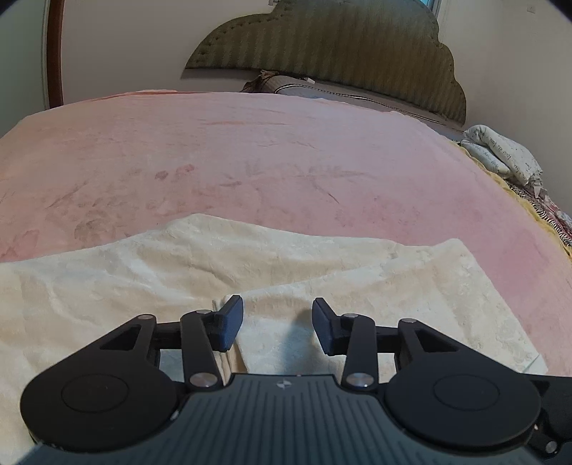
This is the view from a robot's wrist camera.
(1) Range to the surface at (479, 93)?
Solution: 1.583 meters.
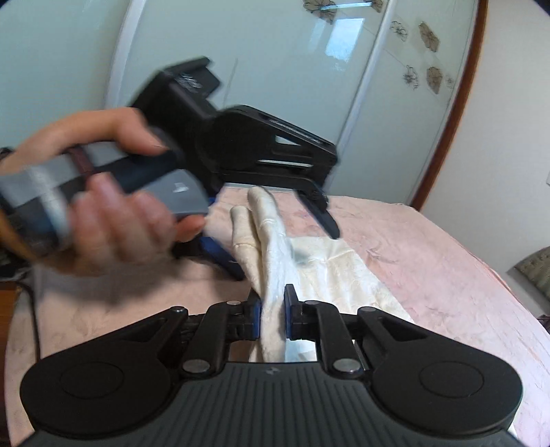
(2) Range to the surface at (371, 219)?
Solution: 0.495 meters.
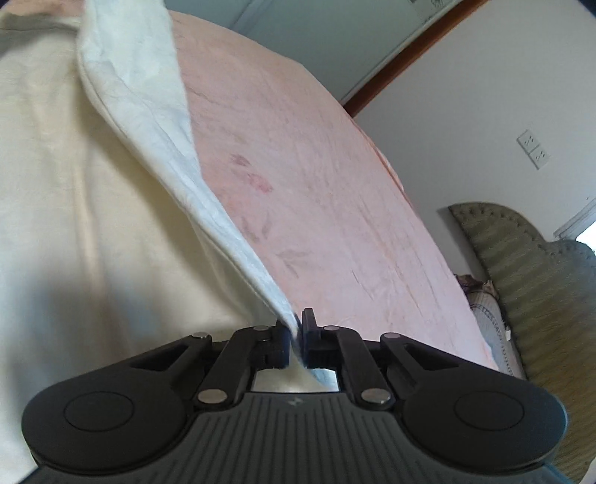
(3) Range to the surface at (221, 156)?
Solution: 0.234 meters.
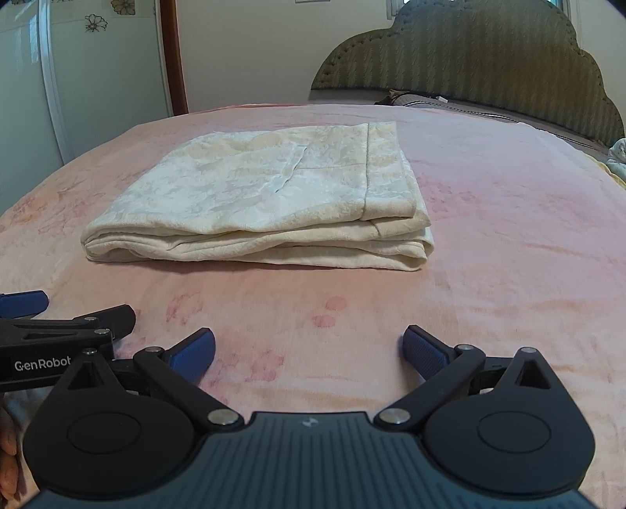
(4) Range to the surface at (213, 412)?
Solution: 0.059 meters.
